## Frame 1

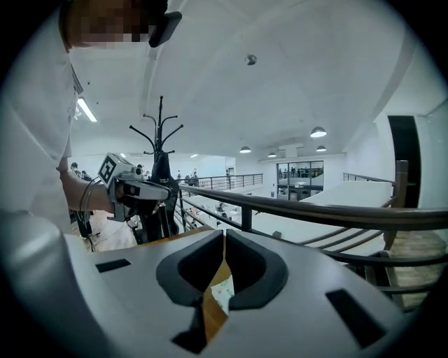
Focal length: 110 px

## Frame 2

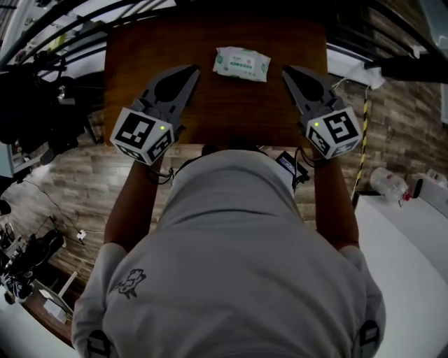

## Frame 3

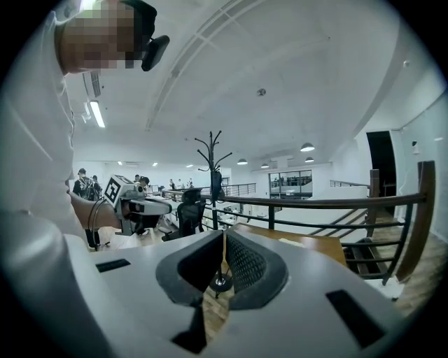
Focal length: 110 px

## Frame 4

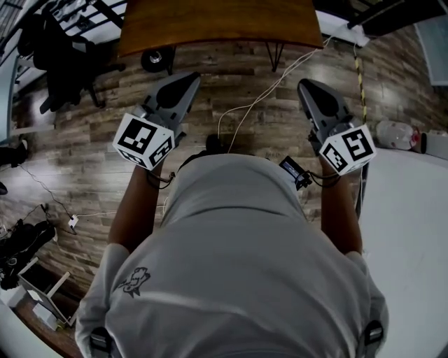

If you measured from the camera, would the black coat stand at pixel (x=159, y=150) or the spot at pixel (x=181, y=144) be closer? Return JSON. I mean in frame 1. {"value": "black coat stand at pixel (x=159, y=150)"}
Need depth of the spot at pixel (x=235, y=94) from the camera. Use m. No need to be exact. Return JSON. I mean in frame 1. {"value_m": 2.7}
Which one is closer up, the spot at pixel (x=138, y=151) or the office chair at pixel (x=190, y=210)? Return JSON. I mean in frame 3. {"value": "office chair at pixel (x=190, y=210)"}
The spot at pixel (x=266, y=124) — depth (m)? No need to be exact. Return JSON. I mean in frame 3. {"value_m": 3.9}
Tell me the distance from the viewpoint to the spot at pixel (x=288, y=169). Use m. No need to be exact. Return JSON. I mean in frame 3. {"value_m": 6.7}
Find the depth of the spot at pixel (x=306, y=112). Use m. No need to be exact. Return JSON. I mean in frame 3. {"value_m": 2.9}
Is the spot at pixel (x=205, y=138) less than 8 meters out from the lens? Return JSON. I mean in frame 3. {"value": true}
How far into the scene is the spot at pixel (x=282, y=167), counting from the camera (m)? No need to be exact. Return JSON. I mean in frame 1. {"value_m": 7.0}
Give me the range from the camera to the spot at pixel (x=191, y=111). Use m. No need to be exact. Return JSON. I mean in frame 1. {"value_m": 3.4}
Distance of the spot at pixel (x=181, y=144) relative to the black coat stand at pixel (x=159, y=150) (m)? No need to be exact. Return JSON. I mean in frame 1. {"value_m": 3.9}
